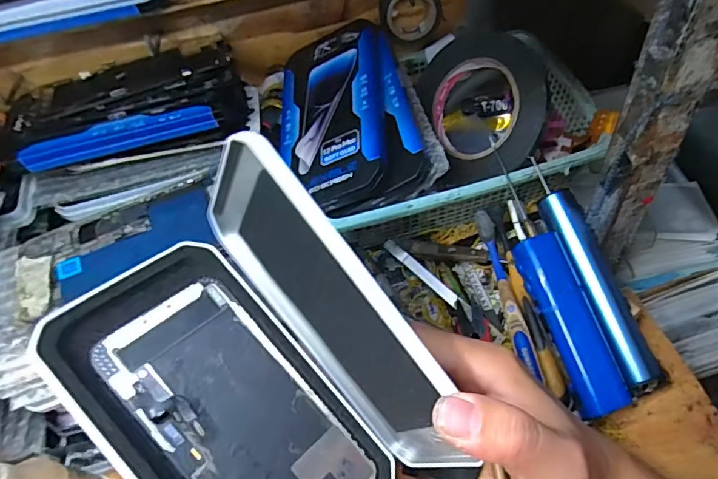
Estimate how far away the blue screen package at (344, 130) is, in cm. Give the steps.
Opposite edges: (318, 38), (373, 207)
Actual span ~ 15.1 cm
Apparent span = sqrt((373 - 318)**2 + (207 - 38)**2) = 178 px
Focal length ~ 480 px
Distance = focal length * actual span / apparent span = 480 * 15.1 / 178 = 40.7 cm
